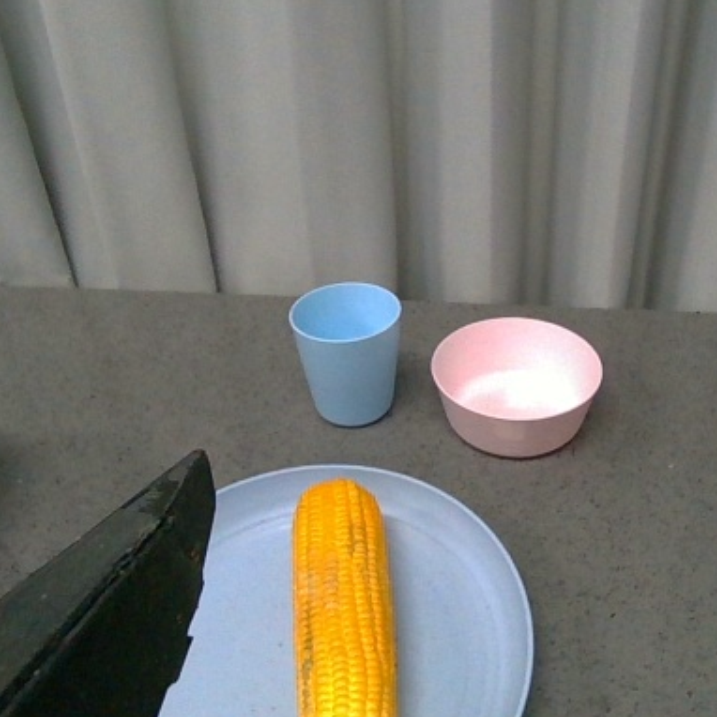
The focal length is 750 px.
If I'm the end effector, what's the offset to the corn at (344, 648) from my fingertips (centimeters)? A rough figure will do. left: 5, then down: 23, then forward: 13
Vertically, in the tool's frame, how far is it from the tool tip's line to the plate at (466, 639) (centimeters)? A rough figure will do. down: 27
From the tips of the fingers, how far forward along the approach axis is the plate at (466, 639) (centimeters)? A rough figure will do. 17
